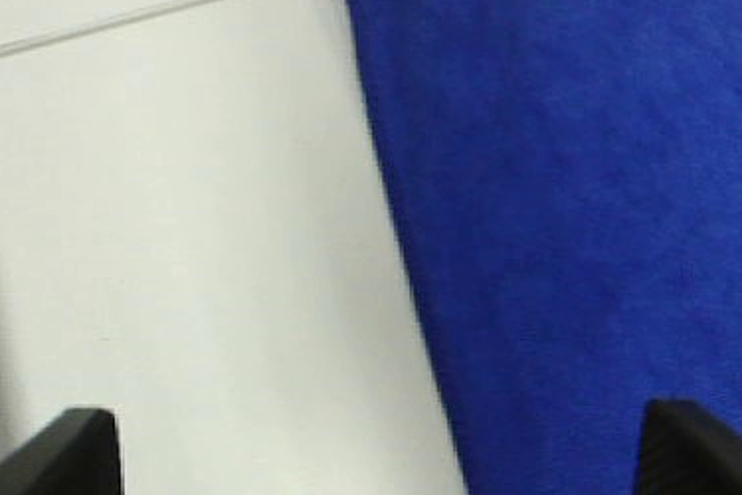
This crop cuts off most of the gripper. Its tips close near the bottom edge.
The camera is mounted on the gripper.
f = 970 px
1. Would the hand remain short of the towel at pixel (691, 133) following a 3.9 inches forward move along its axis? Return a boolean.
true
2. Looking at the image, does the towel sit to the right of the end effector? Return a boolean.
true
